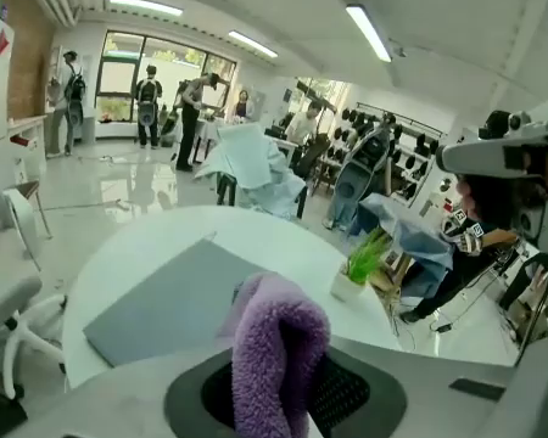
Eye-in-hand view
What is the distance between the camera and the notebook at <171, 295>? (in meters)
0.19 metres
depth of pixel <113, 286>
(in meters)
0.18 metres
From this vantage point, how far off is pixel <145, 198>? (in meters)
1.65 metres
